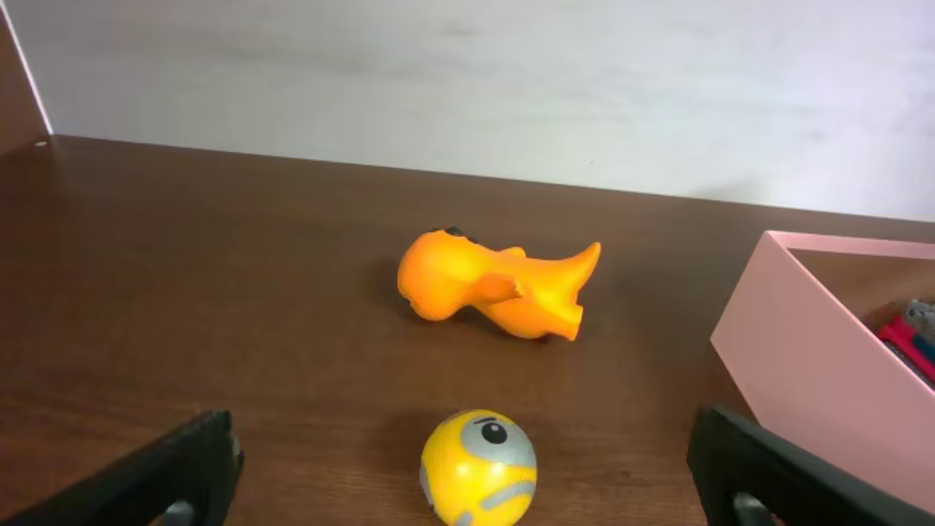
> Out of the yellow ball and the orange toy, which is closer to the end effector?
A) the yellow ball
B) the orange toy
A
